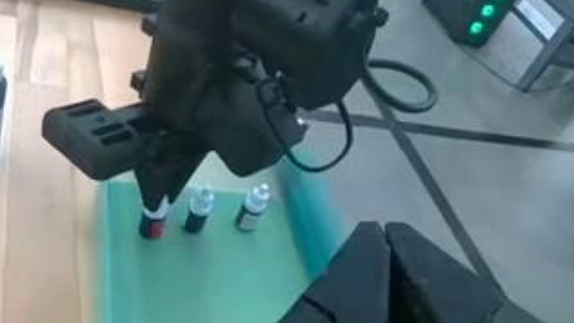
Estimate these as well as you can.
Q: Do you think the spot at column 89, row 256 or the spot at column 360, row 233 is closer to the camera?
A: the spot at column 360, row 233
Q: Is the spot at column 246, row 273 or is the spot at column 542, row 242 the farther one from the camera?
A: the spot at column 542, row 242
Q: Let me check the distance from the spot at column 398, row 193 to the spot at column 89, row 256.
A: 186 cm
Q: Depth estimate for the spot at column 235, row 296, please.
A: 47 cm
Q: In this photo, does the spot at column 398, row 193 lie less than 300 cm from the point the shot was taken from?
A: yes
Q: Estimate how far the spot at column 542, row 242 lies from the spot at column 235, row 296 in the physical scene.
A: 218 cm
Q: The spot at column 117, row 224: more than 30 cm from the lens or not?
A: yes
